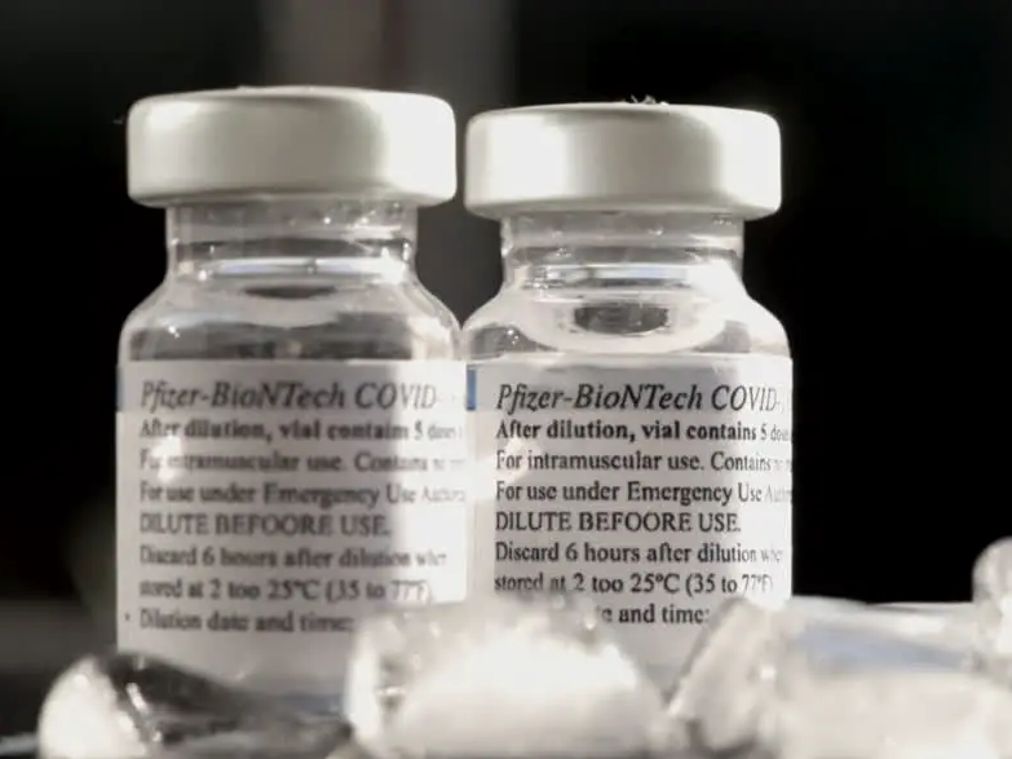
1. Could you estimate how far the glass vial at (290, 382) is from the camera? Round it.
23cm
2. Could you work out the distance between the white label at (284, 511) and the melting ice cube at (879, 698)? Round it.
4cm
3. Could you estimate how far the melting ice cube at (879, 698) is from the camera? Round it.
21cm
4. Can you measure the surface at (553, 186) to the white vial cap at (290, 145)? Round it.
2cm
